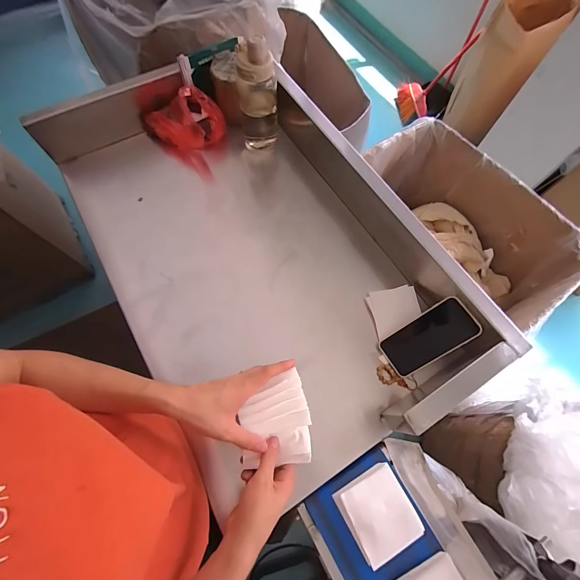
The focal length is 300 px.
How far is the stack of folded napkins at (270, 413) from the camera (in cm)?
43.3
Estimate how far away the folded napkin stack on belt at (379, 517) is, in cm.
43.8
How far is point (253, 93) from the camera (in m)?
0.588
